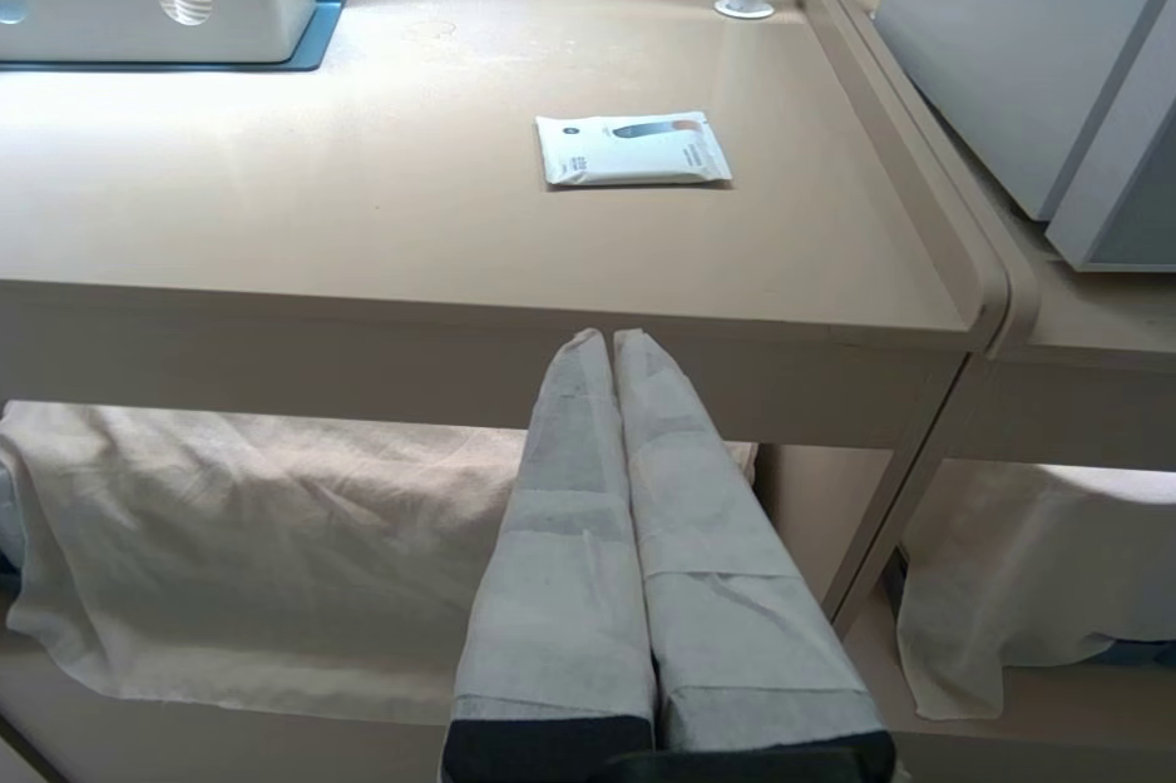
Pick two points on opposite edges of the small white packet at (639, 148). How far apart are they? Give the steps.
Real size ≈ 12.1 cm
Edges: (541, 152), (718, 146)
Size in the image = √((718 - 541)² + (152 - 146)²) = 177 px
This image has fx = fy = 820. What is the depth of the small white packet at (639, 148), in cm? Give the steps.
Distance = focal length · real size / size in the image = 820 · 12.1 / 177 = 56.1 cm
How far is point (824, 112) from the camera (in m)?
0.620
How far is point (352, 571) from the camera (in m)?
0.783
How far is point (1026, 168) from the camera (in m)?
0.497
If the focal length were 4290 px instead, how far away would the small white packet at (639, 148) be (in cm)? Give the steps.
Distance = focal length · real size / size in the image = 4290 · 12.1 / 177 = 293.3 cm
